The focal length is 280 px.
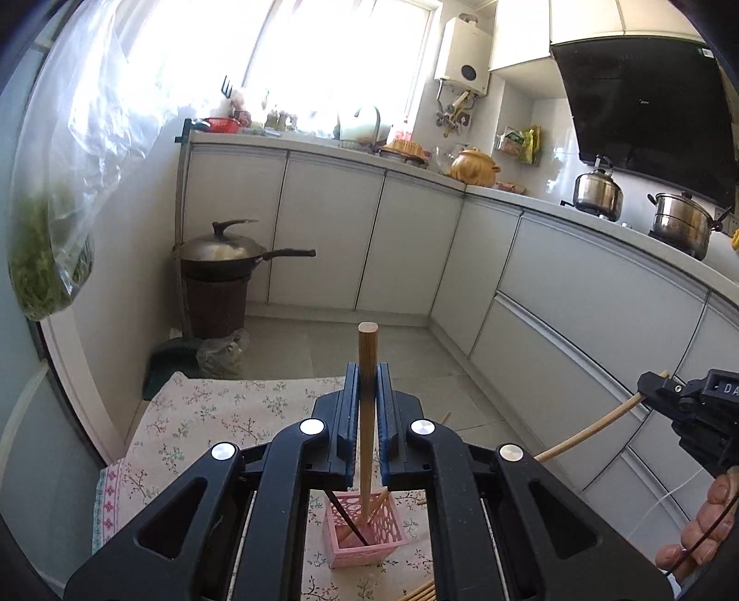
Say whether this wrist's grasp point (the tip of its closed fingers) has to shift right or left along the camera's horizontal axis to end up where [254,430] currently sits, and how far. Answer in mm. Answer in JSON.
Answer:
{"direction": "left", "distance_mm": 190}

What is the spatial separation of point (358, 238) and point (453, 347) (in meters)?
0.67

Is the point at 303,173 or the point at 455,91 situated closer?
the point at 303,173

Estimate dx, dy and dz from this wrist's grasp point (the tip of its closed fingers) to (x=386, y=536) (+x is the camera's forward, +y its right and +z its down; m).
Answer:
(0.114, 0.020, 0.232)

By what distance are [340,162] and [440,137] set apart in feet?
3.09

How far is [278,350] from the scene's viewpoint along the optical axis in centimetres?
106.9

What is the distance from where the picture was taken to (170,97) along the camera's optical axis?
508 millimetres

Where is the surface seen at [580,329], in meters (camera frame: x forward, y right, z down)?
(0.656, 0.606, 0.079)

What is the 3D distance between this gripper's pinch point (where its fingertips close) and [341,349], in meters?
1.08

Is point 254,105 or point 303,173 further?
point 254,105

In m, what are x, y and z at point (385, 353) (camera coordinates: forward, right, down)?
(1.225, 0.067, 0.222)

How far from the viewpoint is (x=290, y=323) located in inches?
49.88

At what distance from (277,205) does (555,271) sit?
1024 millimetres

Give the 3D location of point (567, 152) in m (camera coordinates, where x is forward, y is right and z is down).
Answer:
(1.130, 1.095, -0.831)

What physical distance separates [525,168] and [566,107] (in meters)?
0.51

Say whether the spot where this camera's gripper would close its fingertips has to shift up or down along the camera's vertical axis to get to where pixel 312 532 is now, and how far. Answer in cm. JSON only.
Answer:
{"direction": "down", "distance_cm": 26.8}

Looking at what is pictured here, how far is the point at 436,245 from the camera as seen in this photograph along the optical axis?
1.30 meters

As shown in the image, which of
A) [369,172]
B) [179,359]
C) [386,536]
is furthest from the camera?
[369,172]

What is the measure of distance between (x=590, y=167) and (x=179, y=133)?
5.933 feet

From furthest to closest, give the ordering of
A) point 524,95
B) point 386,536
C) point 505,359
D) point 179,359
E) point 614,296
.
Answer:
point 524,95 → point 505,359 → point 179,359 → point 614,296 → point 386,536

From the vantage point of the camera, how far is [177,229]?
64.7cm

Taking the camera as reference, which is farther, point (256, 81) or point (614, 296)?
point (256, 81)

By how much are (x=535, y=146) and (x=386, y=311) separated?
51.89 inches

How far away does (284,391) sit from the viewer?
0.51 meters

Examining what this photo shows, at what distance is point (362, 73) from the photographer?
1.38 metres

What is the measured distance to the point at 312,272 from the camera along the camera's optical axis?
1.20m

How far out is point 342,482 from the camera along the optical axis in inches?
2.52
